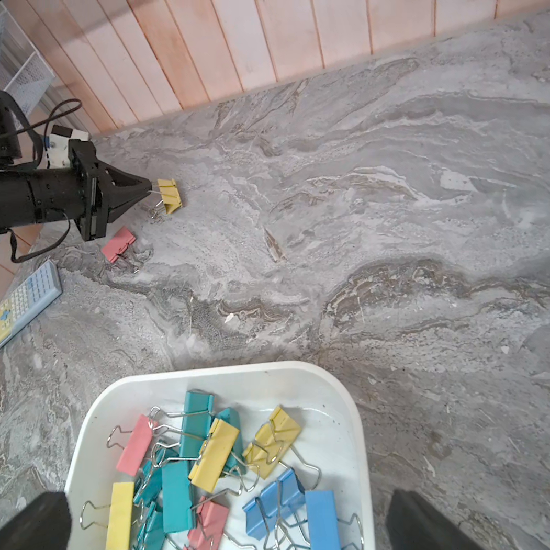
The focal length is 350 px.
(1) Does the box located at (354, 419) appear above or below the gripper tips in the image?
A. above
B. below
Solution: A
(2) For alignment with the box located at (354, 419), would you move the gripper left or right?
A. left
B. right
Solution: B
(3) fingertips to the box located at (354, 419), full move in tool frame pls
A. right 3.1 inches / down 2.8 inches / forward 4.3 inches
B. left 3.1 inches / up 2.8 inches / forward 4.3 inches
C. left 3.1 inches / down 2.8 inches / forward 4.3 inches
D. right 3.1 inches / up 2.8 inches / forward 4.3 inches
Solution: A
